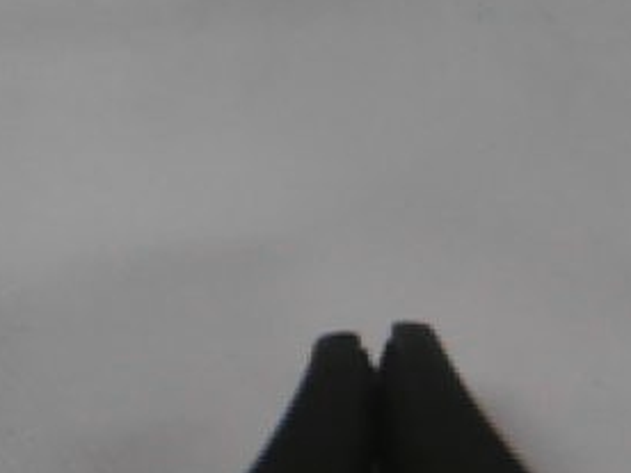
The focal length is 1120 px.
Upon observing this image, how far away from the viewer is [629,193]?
0.518 ft

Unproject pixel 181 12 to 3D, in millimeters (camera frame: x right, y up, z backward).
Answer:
(-20, 34, -169)

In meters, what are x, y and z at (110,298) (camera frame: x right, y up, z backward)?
(-0.031, -0.009, -0.176)

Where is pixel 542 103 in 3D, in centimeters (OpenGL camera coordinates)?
(3.3, 1.9, -15.9)

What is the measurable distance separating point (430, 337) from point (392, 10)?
0.220 feet

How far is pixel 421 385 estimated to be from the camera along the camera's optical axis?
101 millimetres

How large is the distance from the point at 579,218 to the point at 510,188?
0.011m

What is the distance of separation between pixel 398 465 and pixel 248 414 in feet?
0.284

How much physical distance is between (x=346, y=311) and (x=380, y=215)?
0.015 m

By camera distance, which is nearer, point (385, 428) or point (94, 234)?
point (385, 428)

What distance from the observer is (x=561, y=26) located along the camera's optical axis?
0.515 feet

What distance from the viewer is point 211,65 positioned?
0.553 feet

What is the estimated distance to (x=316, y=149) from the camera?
0.167 meters

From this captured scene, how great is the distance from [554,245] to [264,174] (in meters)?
0.044

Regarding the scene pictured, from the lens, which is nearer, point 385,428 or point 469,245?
point 385,428

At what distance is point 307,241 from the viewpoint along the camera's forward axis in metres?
0.169

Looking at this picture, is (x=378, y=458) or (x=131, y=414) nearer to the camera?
(x=378, y=458)

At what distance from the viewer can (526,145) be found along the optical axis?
160mm

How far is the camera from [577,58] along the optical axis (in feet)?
0.515

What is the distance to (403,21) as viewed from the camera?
0.162m
